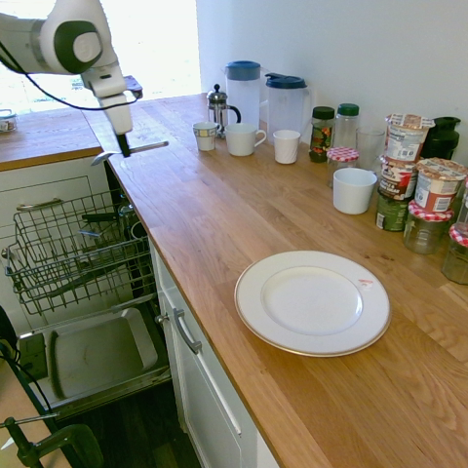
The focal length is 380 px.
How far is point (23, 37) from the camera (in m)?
0.652
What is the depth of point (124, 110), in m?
0.773
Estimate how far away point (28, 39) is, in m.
0.649
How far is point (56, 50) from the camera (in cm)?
64.3
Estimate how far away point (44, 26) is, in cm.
64.1
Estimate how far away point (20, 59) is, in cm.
67.6
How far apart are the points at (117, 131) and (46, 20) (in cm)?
21.9
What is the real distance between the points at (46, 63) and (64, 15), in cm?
9.0
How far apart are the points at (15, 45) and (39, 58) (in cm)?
4.9
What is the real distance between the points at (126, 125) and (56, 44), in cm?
19.0
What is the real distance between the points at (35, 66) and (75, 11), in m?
0.122
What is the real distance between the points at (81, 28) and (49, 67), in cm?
9.0
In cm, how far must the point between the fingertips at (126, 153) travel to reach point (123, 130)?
14.6
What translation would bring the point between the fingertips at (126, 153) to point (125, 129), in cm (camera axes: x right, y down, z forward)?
4.4, -2.2, -13.8
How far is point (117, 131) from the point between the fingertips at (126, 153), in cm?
14.7
